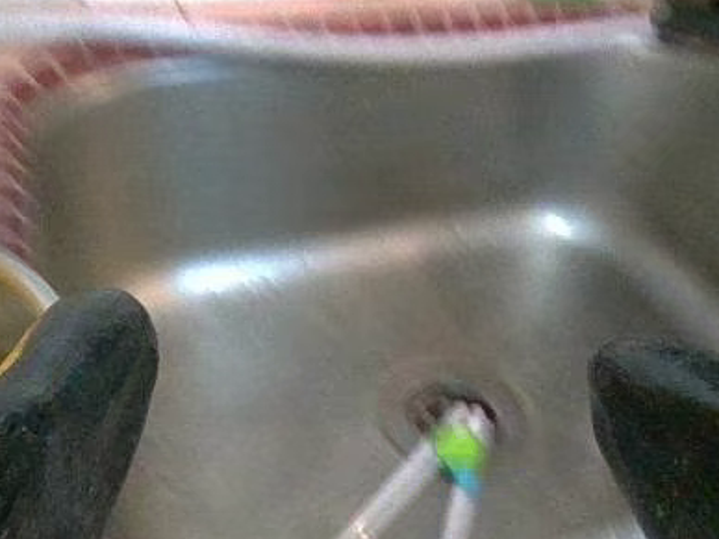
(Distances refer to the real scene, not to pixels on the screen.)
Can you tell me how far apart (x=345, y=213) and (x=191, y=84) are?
133 mm

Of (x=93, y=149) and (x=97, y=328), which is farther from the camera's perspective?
(x=93, y=149)

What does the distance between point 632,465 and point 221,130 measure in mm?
361

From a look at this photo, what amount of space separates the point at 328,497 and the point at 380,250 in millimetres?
183

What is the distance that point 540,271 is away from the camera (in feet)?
1.748

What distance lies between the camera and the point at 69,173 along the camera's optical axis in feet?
1.144

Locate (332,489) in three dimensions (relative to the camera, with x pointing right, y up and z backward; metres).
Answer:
(-0.015, -0.117, -0.388)

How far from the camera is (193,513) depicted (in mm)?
361

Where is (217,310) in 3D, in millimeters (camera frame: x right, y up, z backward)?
(-89, -26, -463)

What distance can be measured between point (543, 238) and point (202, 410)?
273 millimetres

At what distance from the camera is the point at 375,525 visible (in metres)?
0.373

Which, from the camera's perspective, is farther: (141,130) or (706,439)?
(141,130)

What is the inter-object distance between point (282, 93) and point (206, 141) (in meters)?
0.050

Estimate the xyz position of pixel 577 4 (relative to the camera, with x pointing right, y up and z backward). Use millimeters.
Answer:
(139, 170, -498)

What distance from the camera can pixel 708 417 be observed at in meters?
0.078

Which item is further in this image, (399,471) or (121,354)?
(399,471)

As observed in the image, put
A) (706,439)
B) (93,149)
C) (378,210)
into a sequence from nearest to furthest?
(706,439), (93,149), (378,210)

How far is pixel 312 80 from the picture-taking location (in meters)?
0.424

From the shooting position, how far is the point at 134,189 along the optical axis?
0.400 m

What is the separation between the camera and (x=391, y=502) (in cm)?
38.5

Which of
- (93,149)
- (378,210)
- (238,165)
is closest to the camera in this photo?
(93,149)

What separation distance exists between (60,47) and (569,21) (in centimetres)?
30.6

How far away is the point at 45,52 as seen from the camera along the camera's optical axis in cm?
38.6
